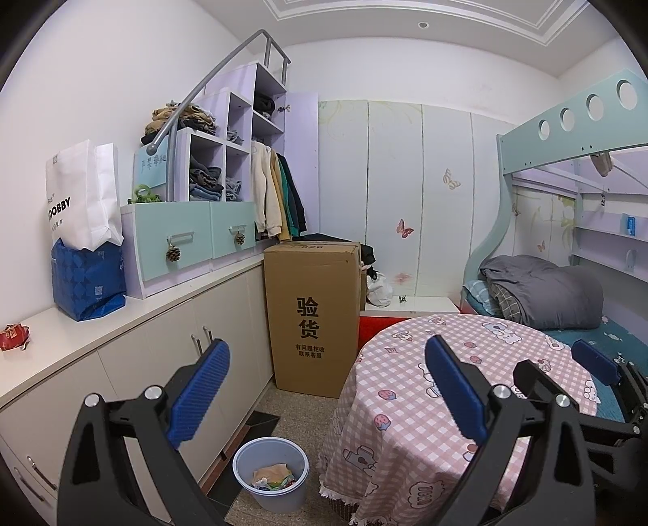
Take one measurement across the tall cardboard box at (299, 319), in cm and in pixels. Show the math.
Real span ~ 44.8 cm
Edges: (268, 319), (358, 319)
Span in pixels = 358 - 268 = 90 px
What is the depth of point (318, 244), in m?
1.274
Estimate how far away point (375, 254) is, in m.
1.750
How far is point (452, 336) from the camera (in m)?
0.548
